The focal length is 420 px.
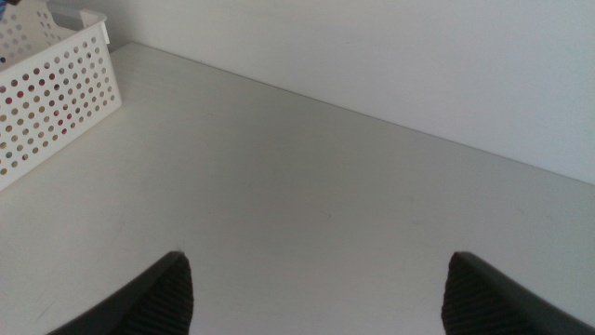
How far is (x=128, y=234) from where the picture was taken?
49.7cm

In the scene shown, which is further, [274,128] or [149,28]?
[149,28]

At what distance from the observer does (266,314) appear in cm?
41.9

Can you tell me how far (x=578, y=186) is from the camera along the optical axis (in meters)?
0.548

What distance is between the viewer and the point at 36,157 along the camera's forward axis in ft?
1.880

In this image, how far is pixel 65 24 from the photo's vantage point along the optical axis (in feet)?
2.204

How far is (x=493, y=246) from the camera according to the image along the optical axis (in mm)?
478

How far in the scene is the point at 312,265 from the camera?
18.21 inches

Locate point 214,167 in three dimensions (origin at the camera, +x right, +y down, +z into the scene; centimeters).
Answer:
(-10.7, -0.2, 58.4)

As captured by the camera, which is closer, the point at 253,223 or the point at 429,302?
the point at 429,302

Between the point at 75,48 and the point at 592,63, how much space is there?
0.628 meters

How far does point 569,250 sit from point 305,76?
42.1 centimetres

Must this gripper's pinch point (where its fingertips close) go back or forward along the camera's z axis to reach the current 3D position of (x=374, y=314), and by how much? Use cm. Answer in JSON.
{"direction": "forward", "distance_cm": 30.0}

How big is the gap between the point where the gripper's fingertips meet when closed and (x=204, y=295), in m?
0.344

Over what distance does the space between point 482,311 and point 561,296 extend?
1.374ft

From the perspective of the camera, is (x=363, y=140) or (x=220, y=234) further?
(x=363, y=140)

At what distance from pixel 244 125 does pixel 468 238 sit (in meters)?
0.359

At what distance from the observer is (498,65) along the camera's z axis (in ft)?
1.682

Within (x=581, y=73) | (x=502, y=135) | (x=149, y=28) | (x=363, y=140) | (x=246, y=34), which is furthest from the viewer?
(x=149, y=28)

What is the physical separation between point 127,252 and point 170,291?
1.346 ft

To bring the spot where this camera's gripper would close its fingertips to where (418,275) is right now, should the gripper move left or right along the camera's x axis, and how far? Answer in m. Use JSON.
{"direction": "right", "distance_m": 0.129}

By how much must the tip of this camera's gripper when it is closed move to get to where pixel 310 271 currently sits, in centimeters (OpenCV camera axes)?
(1.4, 7.9, 33.9)

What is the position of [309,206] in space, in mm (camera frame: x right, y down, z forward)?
(23, 46, 529)

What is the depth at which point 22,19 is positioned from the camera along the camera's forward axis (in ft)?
2.153

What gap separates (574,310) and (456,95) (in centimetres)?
28.6

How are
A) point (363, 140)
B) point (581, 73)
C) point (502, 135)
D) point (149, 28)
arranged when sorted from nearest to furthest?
point (581, 73) → point (502, 135) → point (363, 140) → point (149, 28)

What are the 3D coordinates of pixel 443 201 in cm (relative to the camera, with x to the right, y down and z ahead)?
(19.3, 4.0, 53.1)
